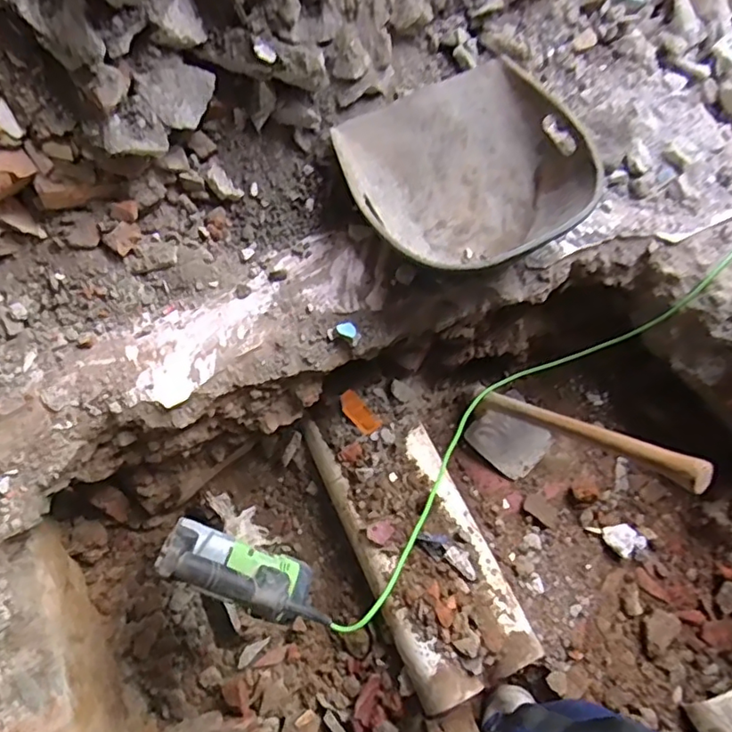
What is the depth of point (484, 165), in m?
0.98
